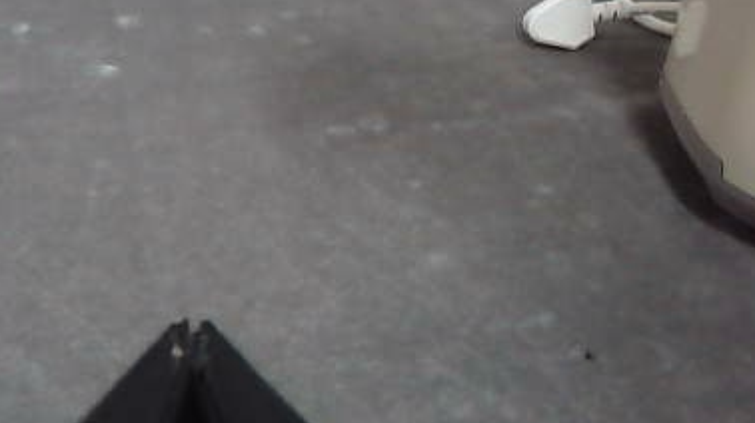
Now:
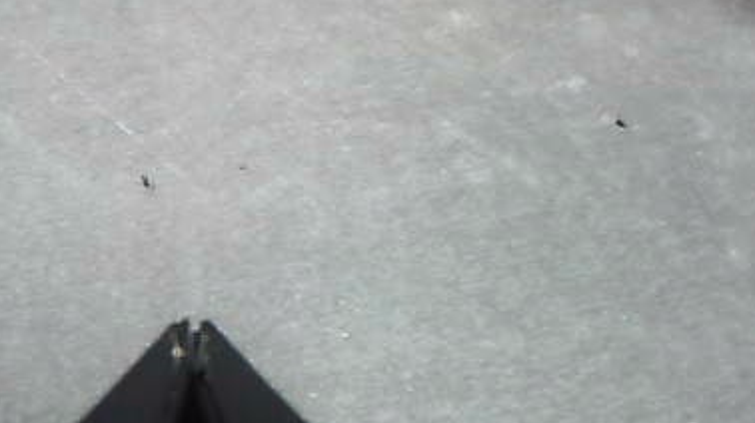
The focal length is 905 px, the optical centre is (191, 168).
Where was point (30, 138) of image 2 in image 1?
[53, 385]
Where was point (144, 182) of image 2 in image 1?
out of view
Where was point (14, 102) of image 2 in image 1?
[39, 351]
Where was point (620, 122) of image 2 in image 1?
[588, 355]
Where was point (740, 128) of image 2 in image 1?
[699, 358]
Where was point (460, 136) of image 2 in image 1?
[443, 372]
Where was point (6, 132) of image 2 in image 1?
[31, 380]
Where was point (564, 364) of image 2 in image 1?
out of view
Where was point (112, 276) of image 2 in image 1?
out of view
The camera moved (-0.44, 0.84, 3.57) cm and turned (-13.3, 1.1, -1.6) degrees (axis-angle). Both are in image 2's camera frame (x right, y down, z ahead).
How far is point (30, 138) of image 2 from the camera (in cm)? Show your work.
Same point in image 1: (53, 385)
Lens distortion: small
Without the rotation = (53, 385) rotated by (13.3, -1.1, 1.6) degrees = (36, 167)
Parallax in y = 167 - 138 = 29 px
Pixels from centre = 167 - 168 = -1 px
Depth = (focal length * move down - pixels from centre * move ahead) / parallax = (905 * 0.84 - (-1) * 3.57) / 29 = (760.2 - (-3.57)) / 29 = 763.77 / 29 = 26.3 cm
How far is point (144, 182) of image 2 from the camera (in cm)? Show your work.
Same point in image 1: out of view, so can't triangulate
Depth by eye: about 24.9 cm
